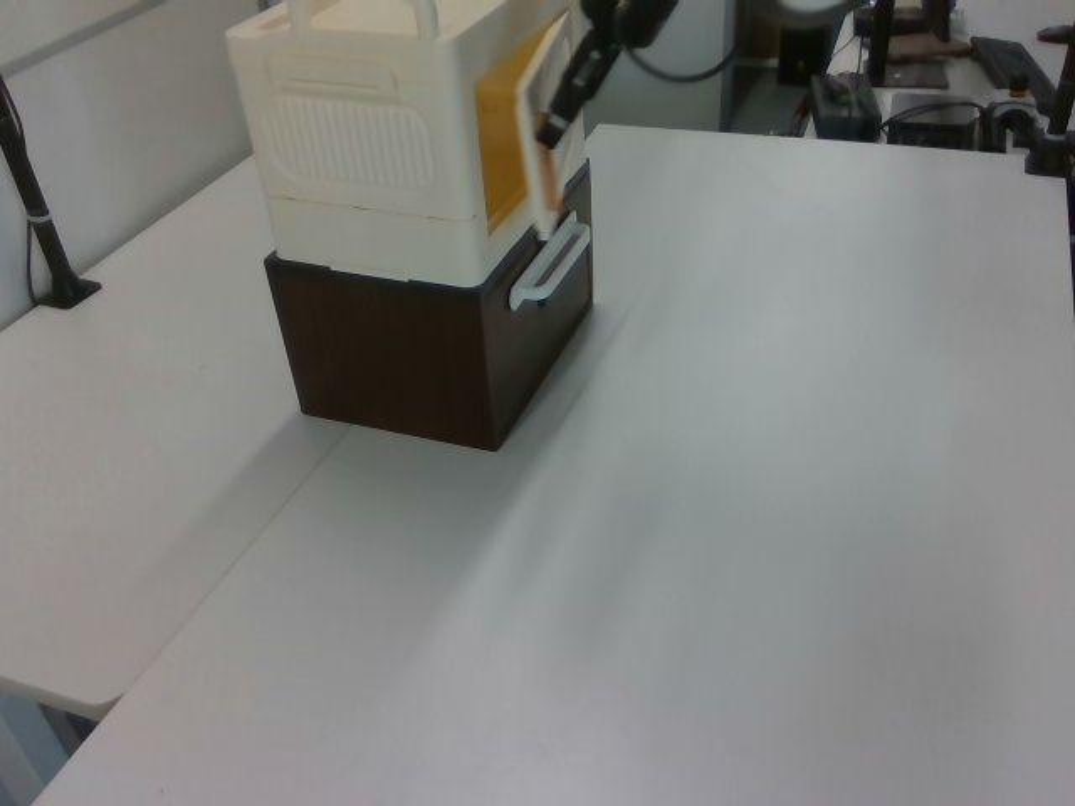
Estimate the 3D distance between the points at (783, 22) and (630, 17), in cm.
14.3
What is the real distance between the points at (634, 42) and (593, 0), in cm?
4.9
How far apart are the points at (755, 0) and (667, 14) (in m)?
0.123
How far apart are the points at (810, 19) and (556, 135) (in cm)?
28.2
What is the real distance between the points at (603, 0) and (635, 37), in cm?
4.1
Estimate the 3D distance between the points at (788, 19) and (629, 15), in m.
0.152
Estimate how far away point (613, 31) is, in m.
0.870
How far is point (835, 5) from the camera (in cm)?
74.4
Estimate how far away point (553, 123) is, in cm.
95.5
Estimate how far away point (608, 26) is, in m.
0.869
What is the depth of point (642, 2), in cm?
85.1
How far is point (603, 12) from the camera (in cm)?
86.5
